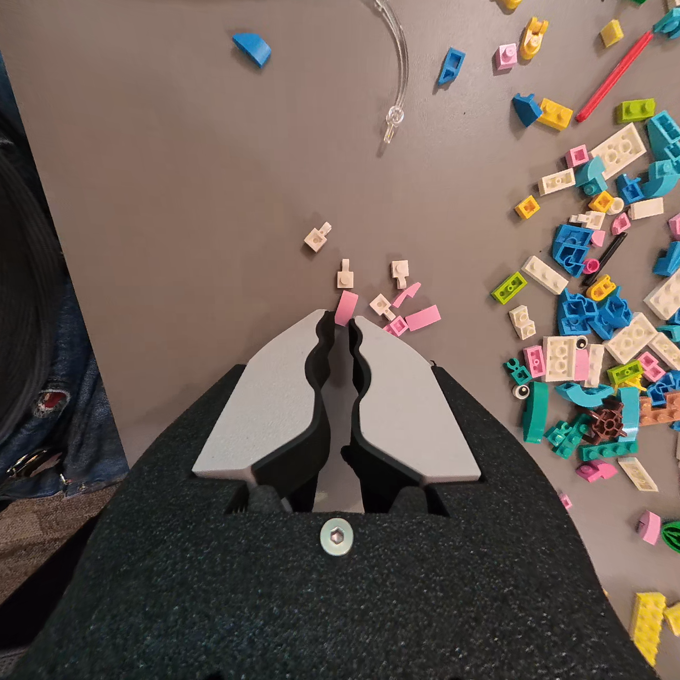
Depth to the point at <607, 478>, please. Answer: around 16.7 cm
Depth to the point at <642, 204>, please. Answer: around 14.3 cm
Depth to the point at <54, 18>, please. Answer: around 12.2 cm
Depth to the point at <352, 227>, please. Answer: around 14.1 cm
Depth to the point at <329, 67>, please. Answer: around 13.2 cm
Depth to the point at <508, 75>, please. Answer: around 13.7 cm
